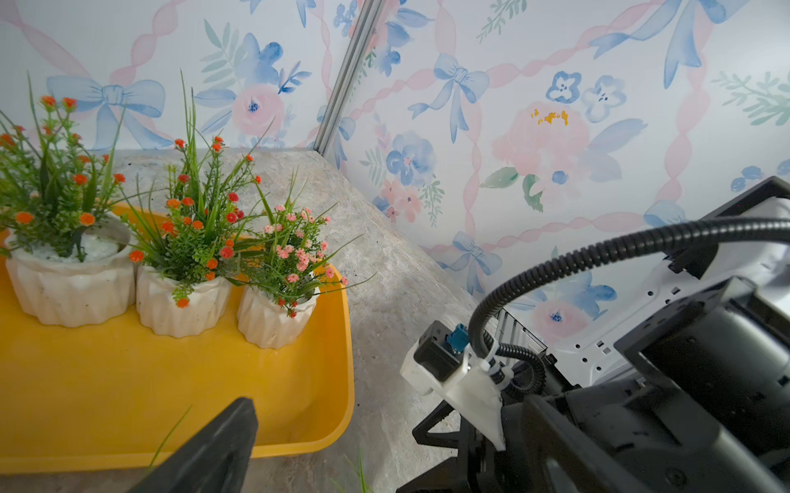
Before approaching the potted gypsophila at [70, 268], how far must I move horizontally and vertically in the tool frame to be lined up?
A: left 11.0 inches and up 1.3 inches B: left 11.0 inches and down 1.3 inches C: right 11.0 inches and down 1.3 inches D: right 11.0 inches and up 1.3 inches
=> B
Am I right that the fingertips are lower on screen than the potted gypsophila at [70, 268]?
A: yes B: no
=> A
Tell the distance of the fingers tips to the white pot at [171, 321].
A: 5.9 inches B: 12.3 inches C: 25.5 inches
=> B
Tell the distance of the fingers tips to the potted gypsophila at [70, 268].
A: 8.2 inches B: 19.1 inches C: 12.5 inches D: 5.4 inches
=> C
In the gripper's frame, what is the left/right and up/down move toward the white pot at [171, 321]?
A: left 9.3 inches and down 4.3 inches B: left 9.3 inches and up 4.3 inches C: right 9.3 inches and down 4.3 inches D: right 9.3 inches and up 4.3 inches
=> A
